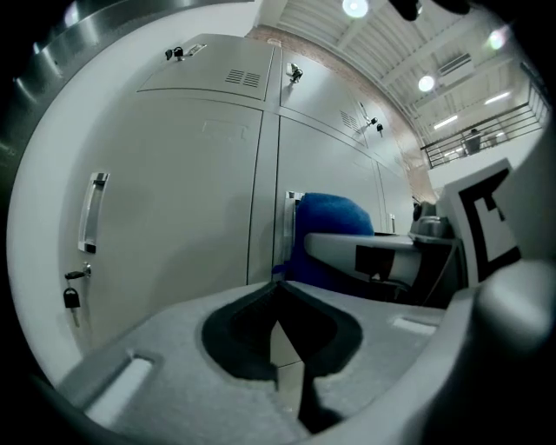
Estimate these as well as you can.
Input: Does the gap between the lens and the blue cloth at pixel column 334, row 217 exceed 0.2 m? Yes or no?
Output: No
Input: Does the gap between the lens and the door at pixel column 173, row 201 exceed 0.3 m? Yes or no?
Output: No
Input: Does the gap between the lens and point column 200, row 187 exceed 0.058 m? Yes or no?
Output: Yes
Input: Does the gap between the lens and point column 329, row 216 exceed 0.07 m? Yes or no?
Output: Yes
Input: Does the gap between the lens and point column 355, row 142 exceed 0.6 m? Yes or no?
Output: No
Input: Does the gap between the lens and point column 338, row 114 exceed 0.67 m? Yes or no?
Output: No
